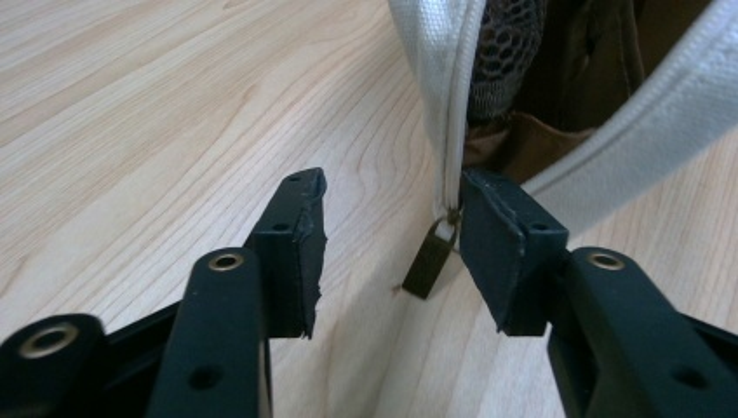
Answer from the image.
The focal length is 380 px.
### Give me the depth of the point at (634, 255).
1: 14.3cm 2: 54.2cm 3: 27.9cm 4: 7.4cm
1

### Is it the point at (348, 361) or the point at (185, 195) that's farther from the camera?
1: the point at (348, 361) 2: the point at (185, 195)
2

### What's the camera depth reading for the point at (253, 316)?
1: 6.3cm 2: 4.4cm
1

